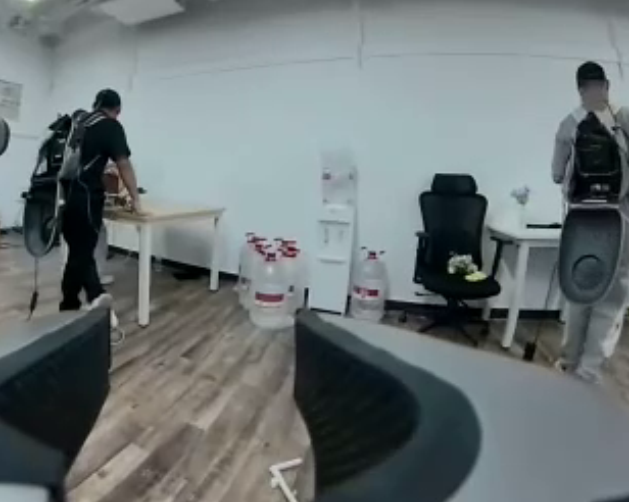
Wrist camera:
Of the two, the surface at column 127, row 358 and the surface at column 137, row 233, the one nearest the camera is the surface at column 127, row 358.
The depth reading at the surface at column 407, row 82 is 2.37 meters.
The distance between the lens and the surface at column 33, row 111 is 2.70 meters.
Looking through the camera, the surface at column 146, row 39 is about 2.57 meters away.
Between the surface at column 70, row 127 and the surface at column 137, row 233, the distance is 1.92 meters.
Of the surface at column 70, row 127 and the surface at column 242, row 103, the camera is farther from the surface at column 242, row 103.
